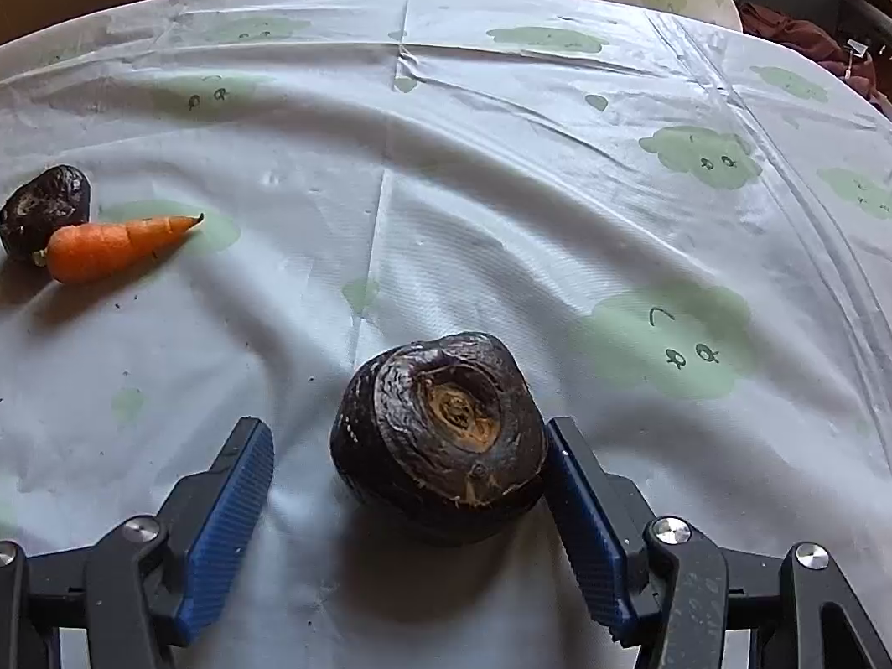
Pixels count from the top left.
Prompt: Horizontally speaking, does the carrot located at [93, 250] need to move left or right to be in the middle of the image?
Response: right

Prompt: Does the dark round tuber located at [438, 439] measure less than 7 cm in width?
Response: yes

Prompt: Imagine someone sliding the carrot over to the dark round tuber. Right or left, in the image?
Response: right

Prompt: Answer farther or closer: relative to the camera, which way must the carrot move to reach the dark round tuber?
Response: closer

